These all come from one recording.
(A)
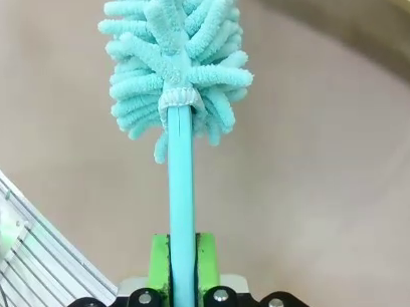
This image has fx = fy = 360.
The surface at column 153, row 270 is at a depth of 11.8cm.
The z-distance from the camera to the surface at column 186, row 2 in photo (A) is 13.6cm.
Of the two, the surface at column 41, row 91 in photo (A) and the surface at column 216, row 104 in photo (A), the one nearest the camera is the surface at column 216, row 104 in photo (A).
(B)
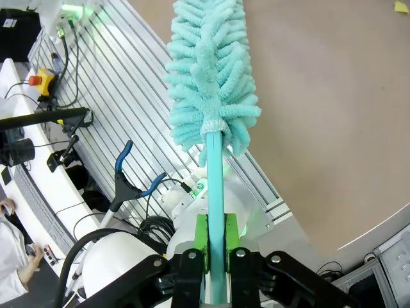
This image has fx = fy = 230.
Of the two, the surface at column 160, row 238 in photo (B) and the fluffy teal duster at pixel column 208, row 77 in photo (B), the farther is the surface at column 160, row 238 in photo (B).
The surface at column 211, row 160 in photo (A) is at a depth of 43.6cm.
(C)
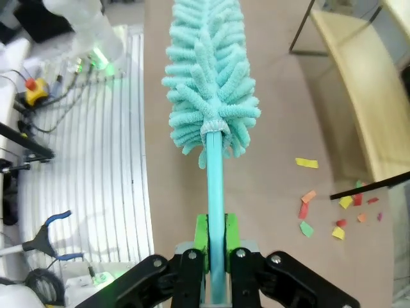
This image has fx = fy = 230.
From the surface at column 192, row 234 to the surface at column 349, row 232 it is 36.3cm.
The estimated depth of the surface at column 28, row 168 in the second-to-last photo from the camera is 69.8cm.
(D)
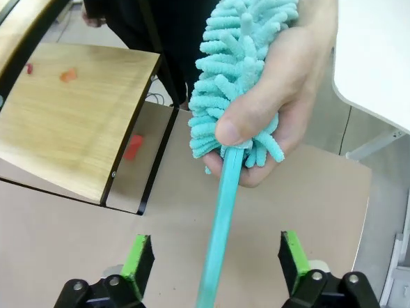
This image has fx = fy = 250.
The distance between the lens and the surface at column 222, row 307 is 35.9cm.
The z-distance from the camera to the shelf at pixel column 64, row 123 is 28.4cm.
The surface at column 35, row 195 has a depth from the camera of 42.0cm.
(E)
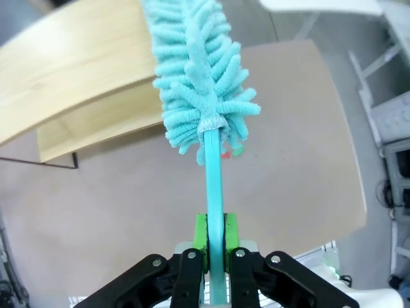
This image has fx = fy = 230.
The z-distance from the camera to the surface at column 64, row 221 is 58.6cm.
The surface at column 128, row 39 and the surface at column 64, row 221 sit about 56.8cm from each other.
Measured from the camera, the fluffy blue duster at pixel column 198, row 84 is 13.5cm away.
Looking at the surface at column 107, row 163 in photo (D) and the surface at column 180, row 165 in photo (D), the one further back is the surface at column 180, row 165 in photo (D).
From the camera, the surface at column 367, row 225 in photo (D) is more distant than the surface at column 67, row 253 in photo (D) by 80.3cm.
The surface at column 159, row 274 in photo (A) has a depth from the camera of 11.7cm.
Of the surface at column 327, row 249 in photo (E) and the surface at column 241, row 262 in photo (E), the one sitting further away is the surface at column 327, row 249 in photo (E).
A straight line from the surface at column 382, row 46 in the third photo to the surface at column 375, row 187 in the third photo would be 36.2cm long.
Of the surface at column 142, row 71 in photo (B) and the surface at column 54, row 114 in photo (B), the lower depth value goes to the surface at column 54, row 114 in photo (B).
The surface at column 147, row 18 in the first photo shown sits 13.0cm from the camera.
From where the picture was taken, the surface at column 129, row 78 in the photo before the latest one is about 29.6cm away.
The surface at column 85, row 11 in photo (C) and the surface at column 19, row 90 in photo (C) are 42.2cm apart.
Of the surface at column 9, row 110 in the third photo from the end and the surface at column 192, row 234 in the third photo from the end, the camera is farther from the surface at column 9, row 110 in the third photo from the end.
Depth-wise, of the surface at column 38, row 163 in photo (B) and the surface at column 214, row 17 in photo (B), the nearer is the surface at column 214, row 17 in photo (B).
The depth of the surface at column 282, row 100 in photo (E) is 59.2cm.
